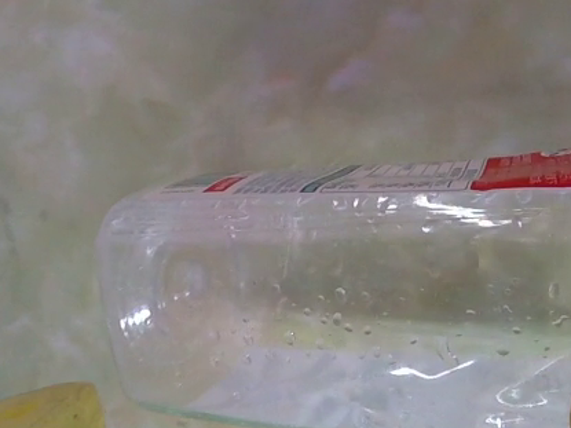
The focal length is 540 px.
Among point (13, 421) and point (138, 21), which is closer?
point (13, 421)

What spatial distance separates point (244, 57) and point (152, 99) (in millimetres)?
42

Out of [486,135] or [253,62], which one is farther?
[253,62]

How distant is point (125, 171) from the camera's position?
20.9 cm

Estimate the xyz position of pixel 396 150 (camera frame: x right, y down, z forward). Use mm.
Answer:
(34, -19, 160)

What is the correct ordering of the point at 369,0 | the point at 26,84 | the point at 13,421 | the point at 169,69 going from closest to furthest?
the point at 13,421, the point at 369,0, the point at 169,69, the point at 26,84

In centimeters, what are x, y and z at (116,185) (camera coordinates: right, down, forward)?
(-6.5, -1.1, 21.2)

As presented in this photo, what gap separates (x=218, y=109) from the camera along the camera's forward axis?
0.19m

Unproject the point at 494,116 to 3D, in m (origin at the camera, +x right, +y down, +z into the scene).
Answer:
(0.059, -0.028, 0.146)

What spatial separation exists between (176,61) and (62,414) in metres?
0.14

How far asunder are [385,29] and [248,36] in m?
0.05

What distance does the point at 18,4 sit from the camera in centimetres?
22.9

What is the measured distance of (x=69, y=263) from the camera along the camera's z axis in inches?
8.93

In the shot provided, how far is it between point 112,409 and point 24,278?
0.07 meters

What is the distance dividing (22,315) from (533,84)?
222 millimetres

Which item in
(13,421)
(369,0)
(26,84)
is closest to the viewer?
(13,421)

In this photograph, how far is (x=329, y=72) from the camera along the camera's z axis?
16.8 cm

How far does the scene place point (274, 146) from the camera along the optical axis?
0.18 meters

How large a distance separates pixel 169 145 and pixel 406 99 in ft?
0.29

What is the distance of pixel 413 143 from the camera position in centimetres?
15.8

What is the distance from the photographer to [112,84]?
209 millimetres

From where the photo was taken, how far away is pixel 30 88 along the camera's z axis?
230mm

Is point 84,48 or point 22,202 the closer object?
point 84,48
